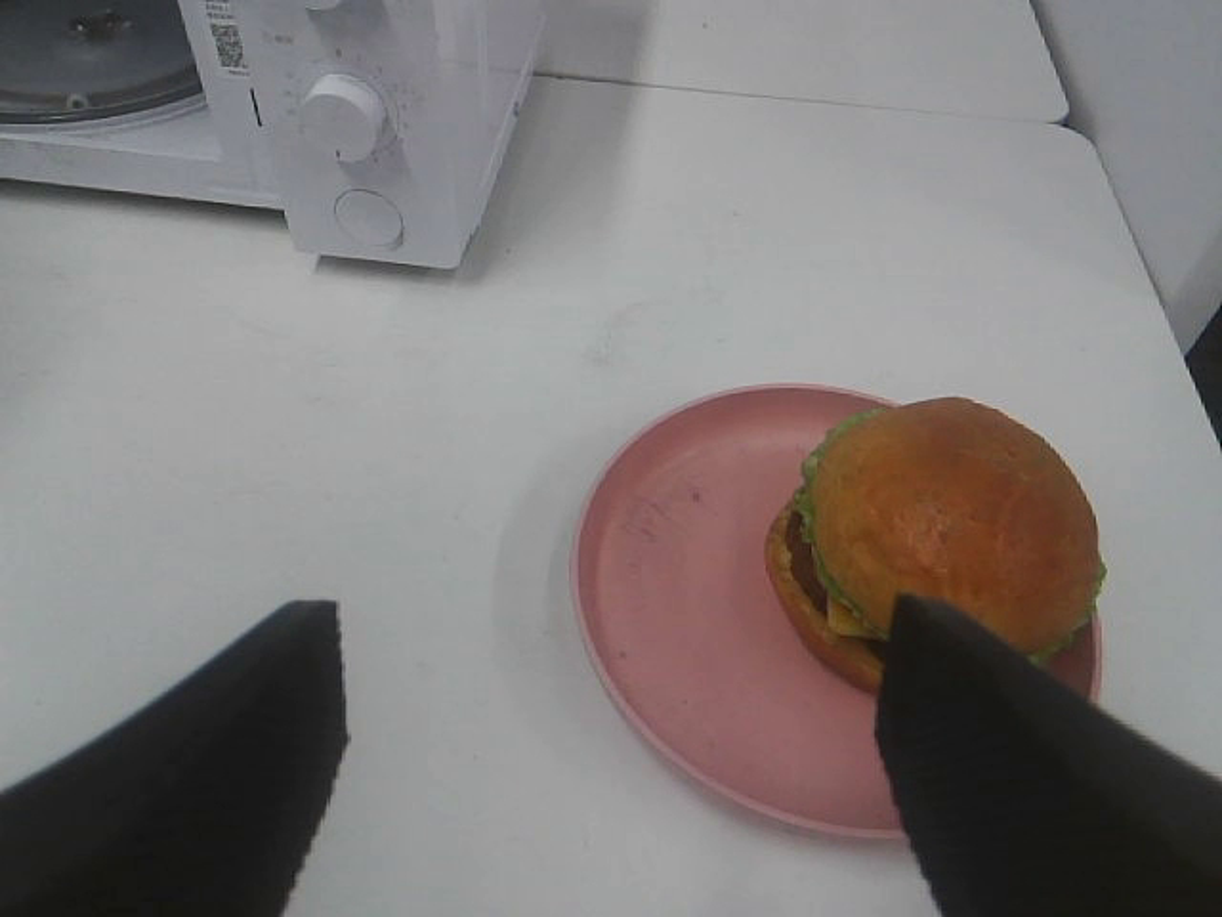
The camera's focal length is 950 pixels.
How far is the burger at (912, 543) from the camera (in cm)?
35.0
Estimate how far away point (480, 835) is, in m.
0.338
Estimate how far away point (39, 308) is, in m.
0.513
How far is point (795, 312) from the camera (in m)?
0.537
